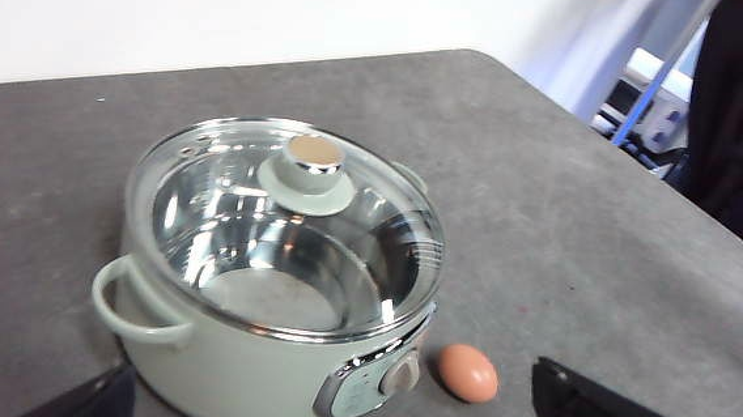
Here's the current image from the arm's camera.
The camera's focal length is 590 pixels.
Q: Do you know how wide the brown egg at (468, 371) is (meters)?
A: 0.050 m
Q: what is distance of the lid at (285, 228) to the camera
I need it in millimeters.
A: 540 mm
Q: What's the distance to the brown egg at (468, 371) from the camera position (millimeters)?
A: 514 mm
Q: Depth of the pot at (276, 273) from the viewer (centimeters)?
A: 56.4 cm
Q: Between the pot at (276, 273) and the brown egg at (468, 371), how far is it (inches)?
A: 7.8 in
